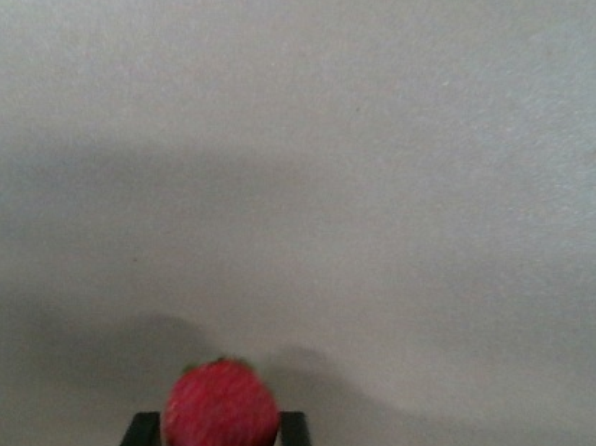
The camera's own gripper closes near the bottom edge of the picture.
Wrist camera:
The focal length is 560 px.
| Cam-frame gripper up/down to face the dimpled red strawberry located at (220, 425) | Up |
